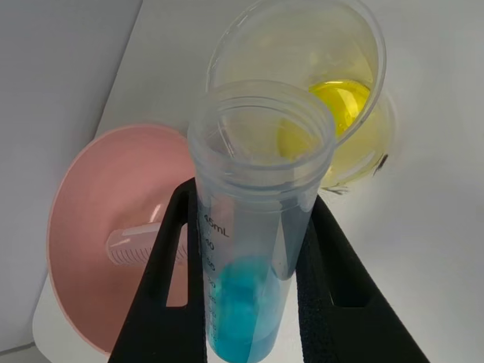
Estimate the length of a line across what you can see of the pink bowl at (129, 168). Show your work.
Real size ≈ 14.2 cm
Edges: (64, 313), (152, 124)
Size in the image = sqrt((152 - 64)^2 + (313 - 124)^2) = 208 px
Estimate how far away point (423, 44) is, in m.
0.24
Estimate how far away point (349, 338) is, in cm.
7.0
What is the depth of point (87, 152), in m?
0.26
